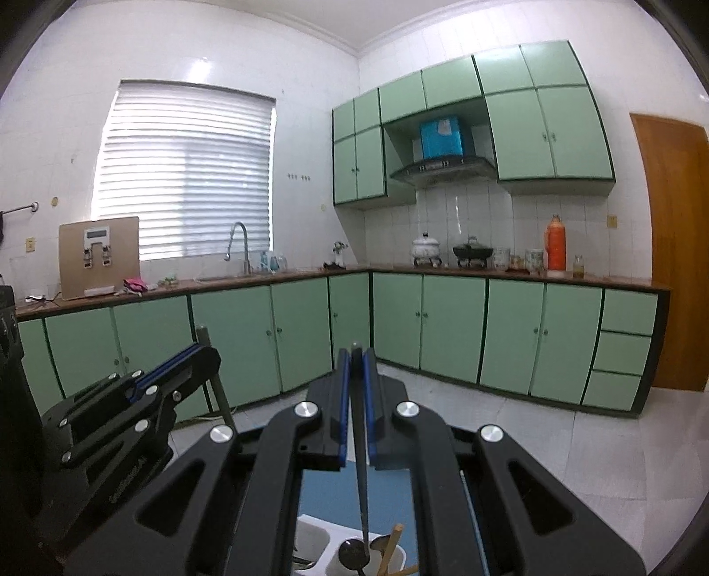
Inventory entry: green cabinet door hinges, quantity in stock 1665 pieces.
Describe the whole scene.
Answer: A robot gripper reaches into a kitchen with pale green cabinets along the walls and a dark countertop. A window with white blinds is on the left, a range hood hangs among the upper cabinets, and pots and an orange flask stand on the counter. In front, the gripper's dark jaws are above a white container holding utensils.
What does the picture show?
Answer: It shows a kitchen with green cabinets, seen from behind a dark robotic gripper.
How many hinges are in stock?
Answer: There are 1665 pieces in stock.
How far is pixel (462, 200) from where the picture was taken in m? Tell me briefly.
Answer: Roughly 2.04 m from the viewpoint.
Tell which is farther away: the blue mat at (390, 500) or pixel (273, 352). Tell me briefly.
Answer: Pixel (273, 352) sits farther back.
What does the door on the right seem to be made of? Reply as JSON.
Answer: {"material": "wood"}
